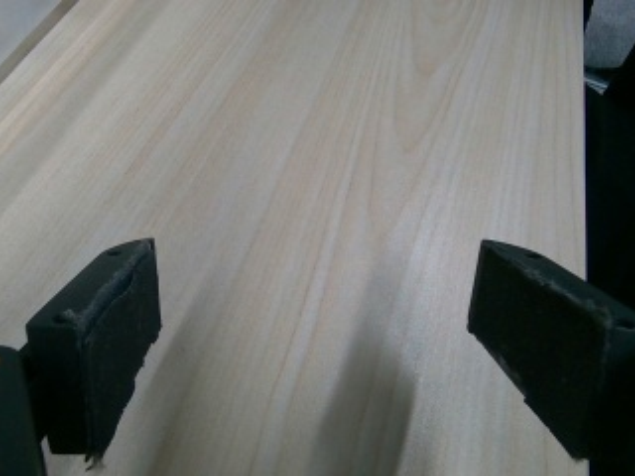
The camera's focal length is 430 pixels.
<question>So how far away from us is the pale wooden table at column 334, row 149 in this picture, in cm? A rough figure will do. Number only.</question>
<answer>16</answer>
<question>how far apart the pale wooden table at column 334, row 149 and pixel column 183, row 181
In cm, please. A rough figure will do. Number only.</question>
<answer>5</answer>
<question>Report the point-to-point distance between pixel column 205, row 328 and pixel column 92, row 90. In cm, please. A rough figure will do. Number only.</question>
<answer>10</answer>
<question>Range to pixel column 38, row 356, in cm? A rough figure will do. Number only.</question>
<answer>6</answer>
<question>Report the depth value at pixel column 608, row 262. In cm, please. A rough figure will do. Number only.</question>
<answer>24</answer>
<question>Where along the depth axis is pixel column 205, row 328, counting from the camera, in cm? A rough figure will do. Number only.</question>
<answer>12</answer>
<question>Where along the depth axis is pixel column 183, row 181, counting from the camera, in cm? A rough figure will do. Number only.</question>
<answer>14</answer>
